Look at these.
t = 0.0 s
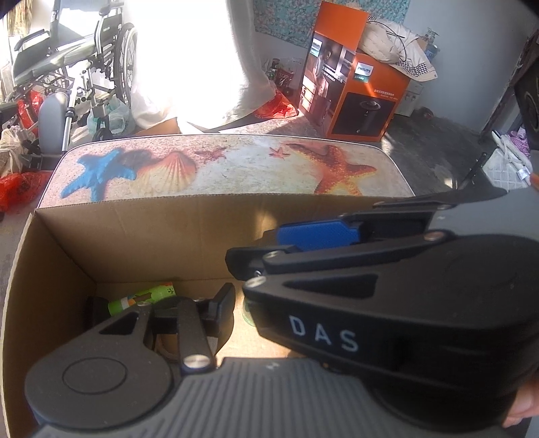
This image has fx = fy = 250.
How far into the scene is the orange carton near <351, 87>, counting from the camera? Roughly 105.8cm
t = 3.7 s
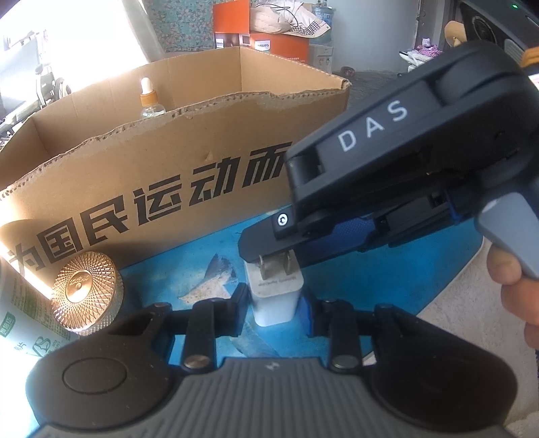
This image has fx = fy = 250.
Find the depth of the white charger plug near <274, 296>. Roughly 12.2cm
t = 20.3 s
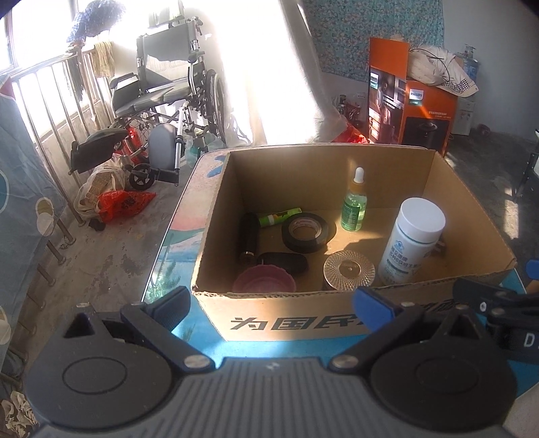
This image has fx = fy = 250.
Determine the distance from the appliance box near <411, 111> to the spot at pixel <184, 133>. Roughly 122.9cm
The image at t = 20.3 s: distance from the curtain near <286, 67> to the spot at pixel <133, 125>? Roughly 119.0cm
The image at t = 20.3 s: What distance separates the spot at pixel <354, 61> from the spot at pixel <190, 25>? Roughly 125.5cm
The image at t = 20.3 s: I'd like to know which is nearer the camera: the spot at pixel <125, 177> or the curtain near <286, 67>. The curtain near <286, 67>
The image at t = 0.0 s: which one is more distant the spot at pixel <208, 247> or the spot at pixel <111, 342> The spot at pixel <208, 247>
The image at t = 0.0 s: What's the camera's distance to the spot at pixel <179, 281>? Roughly 22.6cm
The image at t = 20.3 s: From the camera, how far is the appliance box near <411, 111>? Roughly 114.9cm
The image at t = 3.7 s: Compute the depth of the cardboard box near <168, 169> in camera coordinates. Roughly 14.4cm
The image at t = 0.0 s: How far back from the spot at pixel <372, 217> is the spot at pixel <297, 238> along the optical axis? Roughly 2.5cm
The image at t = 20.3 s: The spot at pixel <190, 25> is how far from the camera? Roughly 117.3cm
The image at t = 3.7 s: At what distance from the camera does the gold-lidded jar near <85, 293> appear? Roughly 12.1cm
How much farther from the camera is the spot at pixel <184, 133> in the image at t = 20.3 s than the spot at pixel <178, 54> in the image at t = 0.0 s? 30.8cm
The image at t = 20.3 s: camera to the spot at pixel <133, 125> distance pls Roughly 150.3cm
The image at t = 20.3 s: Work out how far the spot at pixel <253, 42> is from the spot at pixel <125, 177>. Roughly 104.2cm
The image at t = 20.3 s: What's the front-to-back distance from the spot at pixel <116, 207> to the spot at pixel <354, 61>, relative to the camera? Roughly 44.4cm
